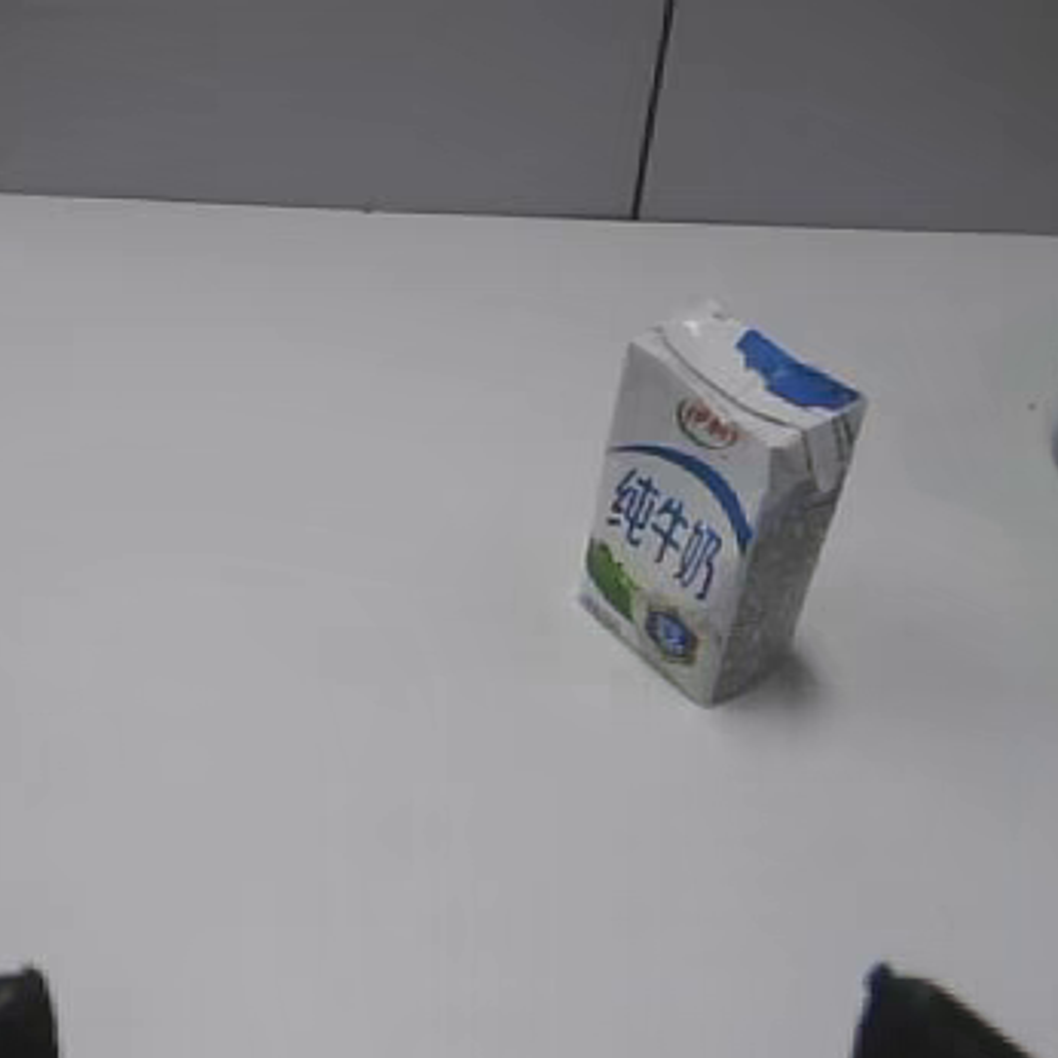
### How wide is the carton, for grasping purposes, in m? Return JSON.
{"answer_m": 0.070}

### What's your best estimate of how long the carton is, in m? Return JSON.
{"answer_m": 0.112}

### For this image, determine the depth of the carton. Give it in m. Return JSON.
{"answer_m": 0.426}

